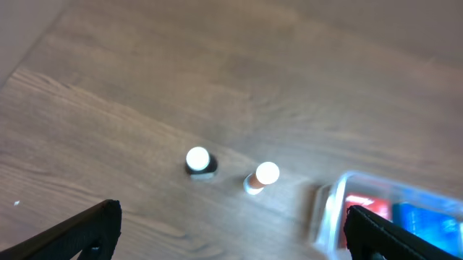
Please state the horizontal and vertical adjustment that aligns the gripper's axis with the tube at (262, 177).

3.7 cm right, then 10.8 cm down

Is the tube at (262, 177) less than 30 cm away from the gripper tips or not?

yes

